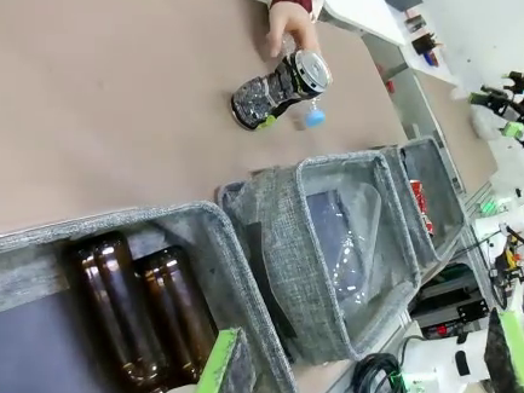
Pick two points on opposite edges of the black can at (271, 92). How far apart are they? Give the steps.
Real size: about 13.5 cm
Endpoints: (233, 115), (325, 62)
Size in pixels = sqrt((325 - 233)^2 + (115 - 62)^2) = 106 px
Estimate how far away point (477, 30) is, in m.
2.86
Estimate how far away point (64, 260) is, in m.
0.31
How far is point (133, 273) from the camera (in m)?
0.31
